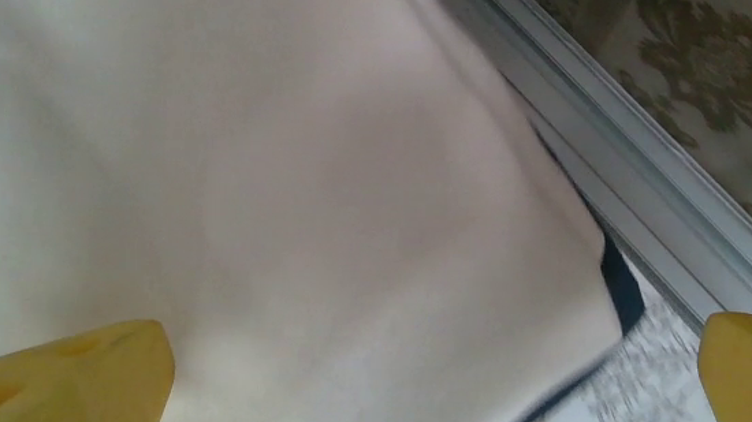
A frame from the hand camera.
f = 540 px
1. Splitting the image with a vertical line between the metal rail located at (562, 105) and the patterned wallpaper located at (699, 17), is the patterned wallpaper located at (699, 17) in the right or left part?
Right.
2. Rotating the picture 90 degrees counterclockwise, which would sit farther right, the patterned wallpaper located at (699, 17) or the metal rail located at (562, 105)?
The metal rail.
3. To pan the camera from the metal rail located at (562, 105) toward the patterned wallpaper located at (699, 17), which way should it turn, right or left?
Right.
